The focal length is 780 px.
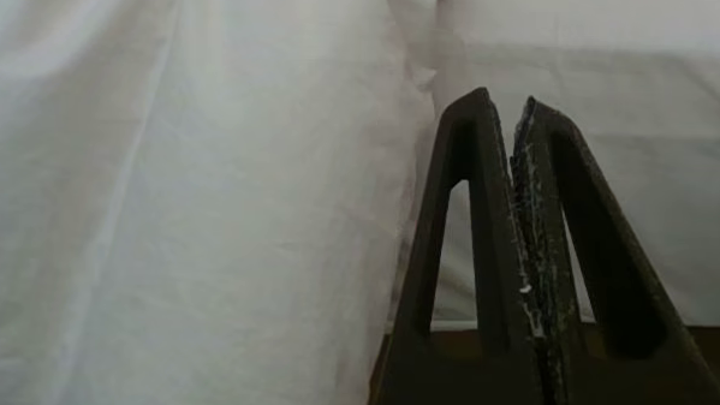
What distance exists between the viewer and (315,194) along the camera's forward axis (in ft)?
1.321

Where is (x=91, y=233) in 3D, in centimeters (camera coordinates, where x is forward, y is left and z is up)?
(42.5, 13.7, -1.6)

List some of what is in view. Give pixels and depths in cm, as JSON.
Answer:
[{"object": "draped duvet", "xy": [46, 141], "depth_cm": 41.2}]

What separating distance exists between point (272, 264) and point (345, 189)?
53mm

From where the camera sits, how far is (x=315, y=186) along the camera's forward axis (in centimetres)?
40.2

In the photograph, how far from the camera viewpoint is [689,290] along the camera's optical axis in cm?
55.5

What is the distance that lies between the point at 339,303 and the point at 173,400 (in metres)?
0.093

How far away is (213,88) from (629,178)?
27.5 centimetres

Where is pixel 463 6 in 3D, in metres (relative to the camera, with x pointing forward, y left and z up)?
(0.484, -0.067, 0.125)

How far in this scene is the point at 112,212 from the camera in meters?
0.423

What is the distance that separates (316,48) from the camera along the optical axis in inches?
15.91

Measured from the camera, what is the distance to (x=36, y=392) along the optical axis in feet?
1.449

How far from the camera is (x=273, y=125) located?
0.401m

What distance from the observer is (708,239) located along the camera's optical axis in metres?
0.520

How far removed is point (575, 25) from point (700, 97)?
92 mm
